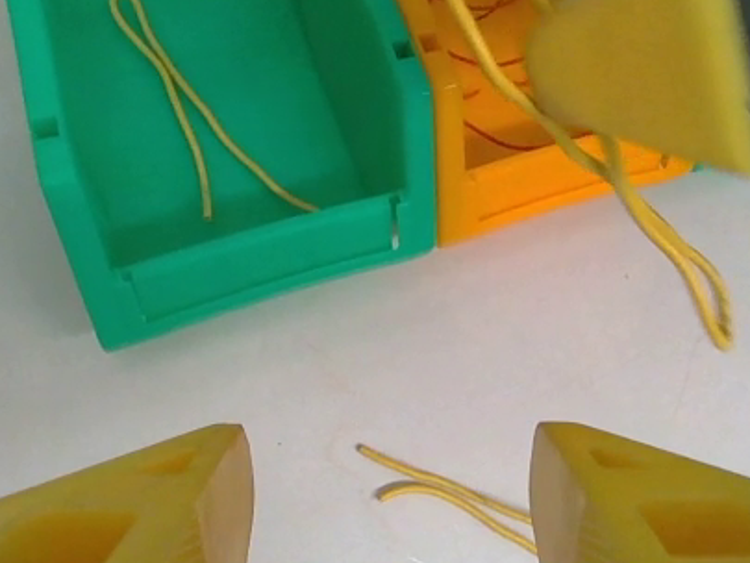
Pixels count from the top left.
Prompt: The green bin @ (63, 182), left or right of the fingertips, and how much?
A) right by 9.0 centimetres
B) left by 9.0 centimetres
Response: B

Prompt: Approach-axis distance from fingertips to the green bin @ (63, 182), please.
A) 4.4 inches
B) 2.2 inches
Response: A

